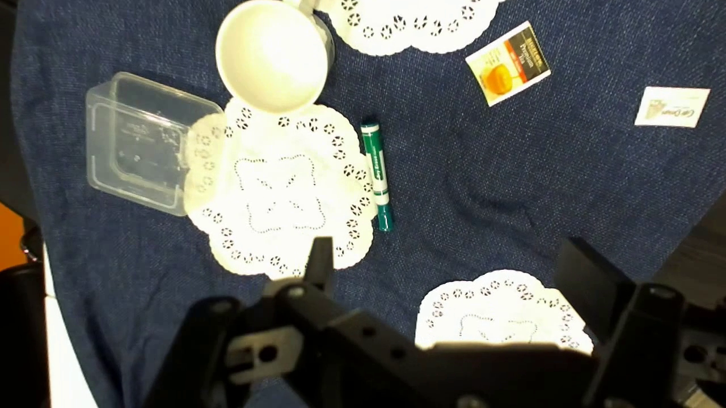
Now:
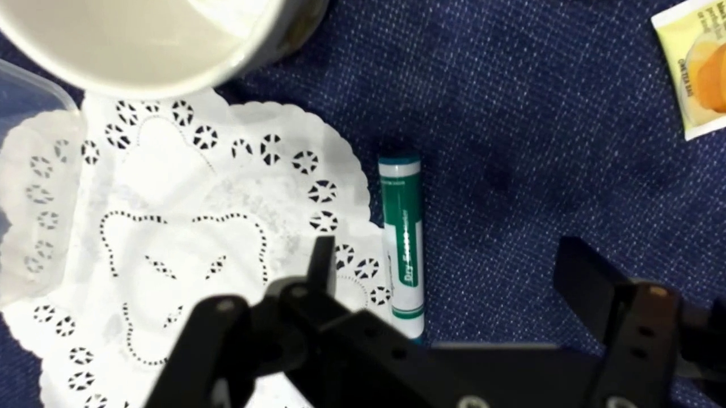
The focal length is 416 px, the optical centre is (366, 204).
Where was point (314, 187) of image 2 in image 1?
[334, 139]
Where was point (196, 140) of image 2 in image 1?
[279, 123]
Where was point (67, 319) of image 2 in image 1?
[218, 214]
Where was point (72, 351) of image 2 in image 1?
[222, 230]
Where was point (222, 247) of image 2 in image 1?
[293, 171]
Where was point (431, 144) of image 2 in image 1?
[383, 116]
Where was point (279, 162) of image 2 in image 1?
[318, 130]
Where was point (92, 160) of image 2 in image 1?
[229, 135]
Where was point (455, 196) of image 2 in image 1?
[397, 138]
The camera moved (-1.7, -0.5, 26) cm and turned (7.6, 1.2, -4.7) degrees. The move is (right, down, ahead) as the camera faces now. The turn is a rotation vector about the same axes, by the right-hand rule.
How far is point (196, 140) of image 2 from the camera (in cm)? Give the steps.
Match in image 1: (279, 123)
Lens distortion: small
Corrected for the turn = (279, 123) rotated by (-7.6, -1.2, 4.7) degrees = (276, 172)
Parallax in x = 276 - 196 = 80 px
Pixels from centre = 276 - 366 = -90 px
Depth = (focal length * move right - pixels from centre * move ahead) / parallax = (416 * (-1.7) - (-90) * 26) / 80 = (-707.2 - (-2340)) / 80 = 1632.8 / 80 = 20.4 cm
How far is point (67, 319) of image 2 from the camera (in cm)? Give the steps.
Match in image 1: (218, 214)
Lens distortion: small
Corrected for the turn = (218, 214) rotated by (-7.6, -1.2, 4.7) degrees = (204, 257)
Parallax in x = 204 - 67 = 137 px
Pixels from centre = 204 - 366 = -162 px
Depth = (focal length * move right - pixels from centre * move ahead) / parallax = (416 * (-1.7) - (-162) * 26) / 137 = (-707.2 - (-4212)) / 137 = 3504.8 / 137 = 25.6 cm
